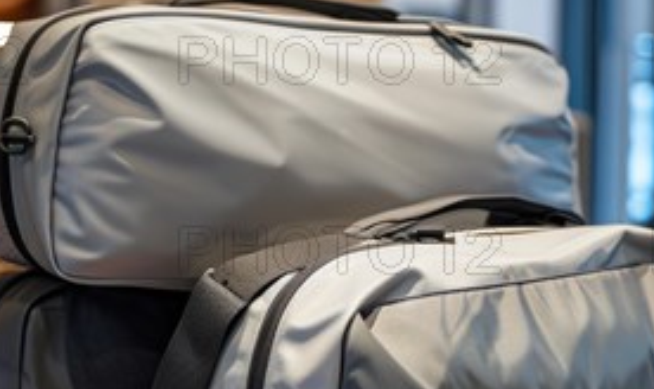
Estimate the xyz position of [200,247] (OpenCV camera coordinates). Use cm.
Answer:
(-10, 4, 133)

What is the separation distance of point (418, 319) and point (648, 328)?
0.24 metres

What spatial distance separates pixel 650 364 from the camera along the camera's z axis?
4.41 ft

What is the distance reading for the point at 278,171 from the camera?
1358mm

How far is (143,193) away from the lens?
131 cm

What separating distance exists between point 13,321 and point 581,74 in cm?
647

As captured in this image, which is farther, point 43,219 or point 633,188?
point 633,188

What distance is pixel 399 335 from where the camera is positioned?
120cm

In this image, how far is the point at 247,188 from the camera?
4.42 ft

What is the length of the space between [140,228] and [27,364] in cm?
15

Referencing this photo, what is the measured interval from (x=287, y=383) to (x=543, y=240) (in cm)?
28

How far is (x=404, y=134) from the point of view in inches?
56.3

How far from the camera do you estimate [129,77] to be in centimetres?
132

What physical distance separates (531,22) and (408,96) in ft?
19.0

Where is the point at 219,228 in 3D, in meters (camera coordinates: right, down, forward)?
(-0.09, 0.03, 1.34)

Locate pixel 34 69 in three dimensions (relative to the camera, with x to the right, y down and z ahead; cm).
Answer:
(-23, -10, 135)

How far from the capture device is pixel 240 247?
4.44 feet

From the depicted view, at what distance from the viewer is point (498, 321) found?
4.11 feet

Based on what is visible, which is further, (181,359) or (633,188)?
(633,188)

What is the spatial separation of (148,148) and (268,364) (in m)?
0.22

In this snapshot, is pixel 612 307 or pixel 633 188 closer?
pixel 612 307
